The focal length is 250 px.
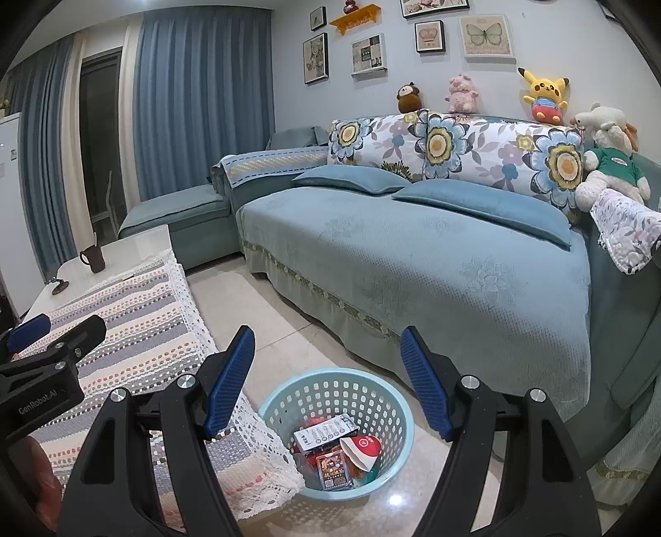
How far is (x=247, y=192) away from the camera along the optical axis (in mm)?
1300

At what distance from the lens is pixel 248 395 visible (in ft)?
2.30

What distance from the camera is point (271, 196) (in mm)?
1245

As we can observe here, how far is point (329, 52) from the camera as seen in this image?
1520 millimetres

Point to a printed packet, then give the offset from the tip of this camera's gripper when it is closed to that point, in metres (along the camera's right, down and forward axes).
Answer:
(334, 469), offset (0.006, 0.365, 0.264)

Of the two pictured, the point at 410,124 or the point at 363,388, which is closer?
the point at 363,388

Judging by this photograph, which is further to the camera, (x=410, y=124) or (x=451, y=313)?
(x=410, y=124)

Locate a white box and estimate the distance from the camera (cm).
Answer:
[324,434], 46.0 cm

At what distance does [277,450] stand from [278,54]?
3073mm

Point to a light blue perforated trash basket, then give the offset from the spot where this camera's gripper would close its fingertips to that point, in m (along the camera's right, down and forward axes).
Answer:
(384, 393), offset (0.103, 0.202, 0.311)

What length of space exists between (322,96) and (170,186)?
162.3 centimetres

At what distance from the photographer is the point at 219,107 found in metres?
2.01

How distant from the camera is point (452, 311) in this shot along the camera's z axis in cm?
47.6

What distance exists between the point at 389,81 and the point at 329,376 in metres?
1.67

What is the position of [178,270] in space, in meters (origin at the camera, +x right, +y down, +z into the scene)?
(-0.413, 0.005, 0.606)

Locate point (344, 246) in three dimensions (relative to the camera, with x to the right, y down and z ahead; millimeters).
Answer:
(39, -60, 698)

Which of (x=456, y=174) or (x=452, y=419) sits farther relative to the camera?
(x=456, y=174)

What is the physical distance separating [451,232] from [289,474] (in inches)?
25.86

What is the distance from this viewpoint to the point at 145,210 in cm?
139.8

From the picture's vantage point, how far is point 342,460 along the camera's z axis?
1.337ft
